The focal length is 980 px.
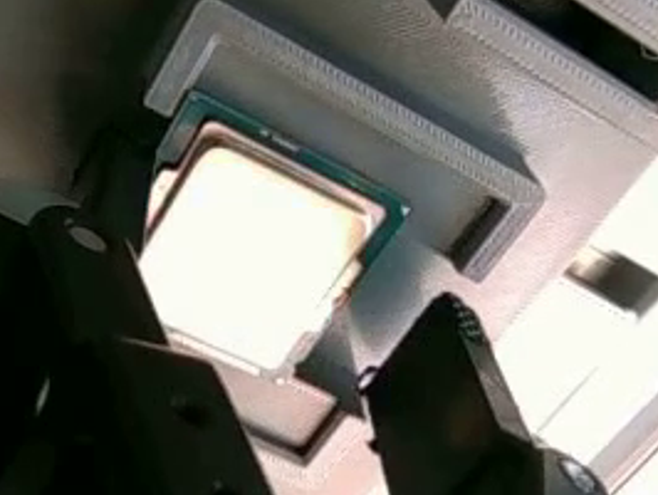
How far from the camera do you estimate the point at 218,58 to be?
0.442 ft

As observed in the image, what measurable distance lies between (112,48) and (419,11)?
0.045 meters

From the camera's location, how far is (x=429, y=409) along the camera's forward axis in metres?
0.141

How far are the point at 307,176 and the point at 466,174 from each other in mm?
23

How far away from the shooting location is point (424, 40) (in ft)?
0.485

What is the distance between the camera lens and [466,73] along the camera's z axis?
150 mm

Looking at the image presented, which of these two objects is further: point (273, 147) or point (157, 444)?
point (273, 147)

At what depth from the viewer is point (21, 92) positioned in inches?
5.71

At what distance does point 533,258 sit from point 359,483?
2.14 inches

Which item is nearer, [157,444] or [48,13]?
[157,444]

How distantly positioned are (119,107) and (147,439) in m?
0.079

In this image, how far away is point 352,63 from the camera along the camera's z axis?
148 millimetres

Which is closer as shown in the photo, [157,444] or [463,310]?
[157,444]

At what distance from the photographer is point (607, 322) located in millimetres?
182

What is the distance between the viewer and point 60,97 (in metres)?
0.146

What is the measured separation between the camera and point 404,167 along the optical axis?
14.5 cm

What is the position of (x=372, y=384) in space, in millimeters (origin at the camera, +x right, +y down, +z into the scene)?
(7, 22, 158)

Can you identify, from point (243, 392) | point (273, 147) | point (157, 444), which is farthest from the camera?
point (243, 392)

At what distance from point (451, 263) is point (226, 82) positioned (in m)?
0.045

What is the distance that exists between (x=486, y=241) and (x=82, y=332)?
0.074 m

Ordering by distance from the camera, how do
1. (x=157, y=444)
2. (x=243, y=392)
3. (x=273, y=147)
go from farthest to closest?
(x=243, y=392) > (x=273, y=147) > (x=157, y=444)

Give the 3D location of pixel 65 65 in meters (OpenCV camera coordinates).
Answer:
(-0.039, -0.027, 0.144)

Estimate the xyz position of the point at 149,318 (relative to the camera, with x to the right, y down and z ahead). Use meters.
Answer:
(-0.019, 0.007, 0.102)
